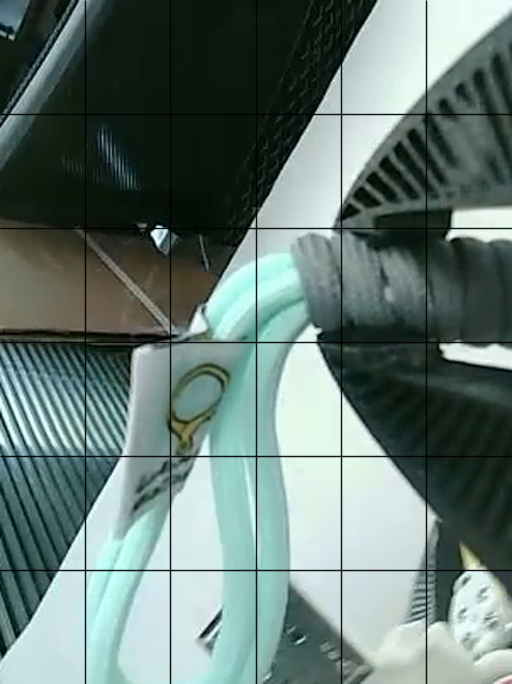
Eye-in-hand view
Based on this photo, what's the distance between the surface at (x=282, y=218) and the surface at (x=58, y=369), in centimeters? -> Just about 91.5 cm.
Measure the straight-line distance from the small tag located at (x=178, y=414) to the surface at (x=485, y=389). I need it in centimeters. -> ~4.9 cm
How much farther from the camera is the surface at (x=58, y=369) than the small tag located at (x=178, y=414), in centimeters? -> Something like 128.9 cm.
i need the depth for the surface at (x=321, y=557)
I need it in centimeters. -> 51.8 cm from the camera.
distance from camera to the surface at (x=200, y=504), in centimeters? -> Around 61.0 cm.
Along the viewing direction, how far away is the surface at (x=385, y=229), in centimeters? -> I'd estimate 12.3 cm.
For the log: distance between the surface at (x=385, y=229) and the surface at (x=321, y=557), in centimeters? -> 42.6 cm
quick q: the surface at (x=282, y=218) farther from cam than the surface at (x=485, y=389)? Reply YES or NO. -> YES
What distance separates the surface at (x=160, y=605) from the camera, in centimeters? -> That's 62.5 cm.
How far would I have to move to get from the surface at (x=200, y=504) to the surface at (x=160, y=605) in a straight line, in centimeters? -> I'd say 8.6 cm.
